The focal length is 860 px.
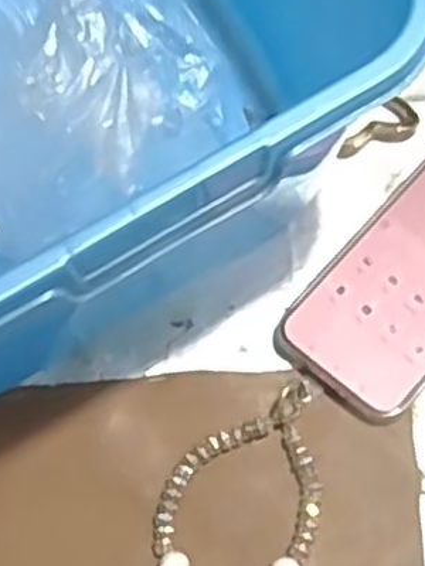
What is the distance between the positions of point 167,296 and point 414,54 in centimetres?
16.8

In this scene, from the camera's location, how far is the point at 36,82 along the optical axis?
29.0cm

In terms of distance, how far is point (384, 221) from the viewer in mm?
442

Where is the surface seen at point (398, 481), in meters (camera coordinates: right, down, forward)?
(0.089, 0.095, 0.400)

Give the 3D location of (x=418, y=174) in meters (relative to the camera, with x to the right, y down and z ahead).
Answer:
(0.106, -0.054, 0.451)

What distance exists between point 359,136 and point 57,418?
21.4 cm

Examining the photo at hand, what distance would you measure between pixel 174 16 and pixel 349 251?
15.7 cm

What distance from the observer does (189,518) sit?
1.283 ft

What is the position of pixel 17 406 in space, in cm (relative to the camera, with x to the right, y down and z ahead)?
(-9.3, 6.0, 40.8)

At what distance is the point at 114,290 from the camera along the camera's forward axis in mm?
417

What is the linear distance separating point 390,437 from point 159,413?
0.367 ft

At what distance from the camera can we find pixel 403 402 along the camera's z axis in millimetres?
403

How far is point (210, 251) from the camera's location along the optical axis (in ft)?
1.397

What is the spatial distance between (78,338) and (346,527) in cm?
15.7

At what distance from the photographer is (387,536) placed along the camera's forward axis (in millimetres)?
392

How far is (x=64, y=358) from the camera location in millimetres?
416

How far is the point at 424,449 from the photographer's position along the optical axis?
406 mm
